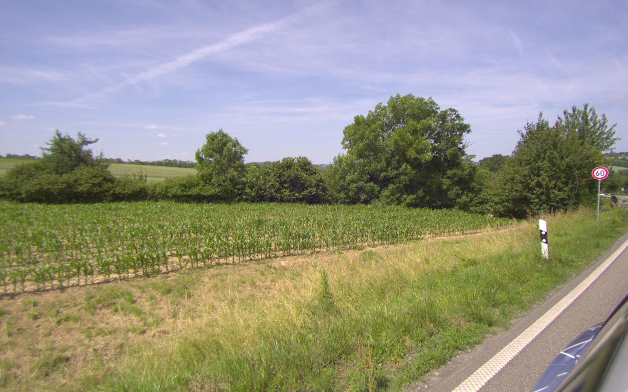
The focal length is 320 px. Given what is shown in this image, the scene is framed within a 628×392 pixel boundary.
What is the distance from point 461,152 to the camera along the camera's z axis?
3326 cm

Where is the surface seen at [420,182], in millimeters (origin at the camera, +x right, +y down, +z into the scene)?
(11189, -974, 32926)

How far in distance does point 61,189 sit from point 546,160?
35.6 metres

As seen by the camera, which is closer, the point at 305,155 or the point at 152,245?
the point at 152,245

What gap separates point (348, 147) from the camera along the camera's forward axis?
114 feet

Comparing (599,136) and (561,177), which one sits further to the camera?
(599,136)

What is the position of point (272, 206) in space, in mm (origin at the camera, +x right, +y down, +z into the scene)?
(-2692, 1047, 23819)

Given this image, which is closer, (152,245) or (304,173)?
(152,245)

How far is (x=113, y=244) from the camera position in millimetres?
9949

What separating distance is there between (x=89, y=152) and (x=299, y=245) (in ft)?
78.2

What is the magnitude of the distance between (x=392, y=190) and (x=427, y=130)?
22.0 feet

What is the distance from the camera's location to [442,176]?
32.1 meters

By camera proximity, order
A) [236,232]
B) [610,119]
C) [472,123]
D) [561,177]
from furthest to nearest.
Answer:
1. [472,123]
2. [610,119]
3. [561,177]
4. [236,232]

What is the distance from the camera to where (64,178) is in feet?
73.0

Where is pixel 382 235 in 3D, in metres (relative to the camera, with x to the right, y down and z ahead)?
(3.34, 1.90, 14.82)

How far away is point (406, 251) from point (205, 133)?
21.0m

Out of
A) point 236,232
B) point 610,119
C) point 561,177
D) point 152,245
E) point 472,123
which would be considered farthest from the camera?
point 472,123

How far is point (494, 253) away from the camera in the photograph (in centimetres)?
892

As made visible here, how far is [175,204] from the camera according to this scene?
23501 mm

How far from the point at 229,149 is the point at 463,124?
964 inches

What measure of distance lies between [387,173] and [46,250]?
86.0 ft

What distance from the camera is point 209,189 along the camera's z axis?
26.6 metres

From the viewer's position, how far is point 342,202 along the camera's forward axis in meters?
31.1
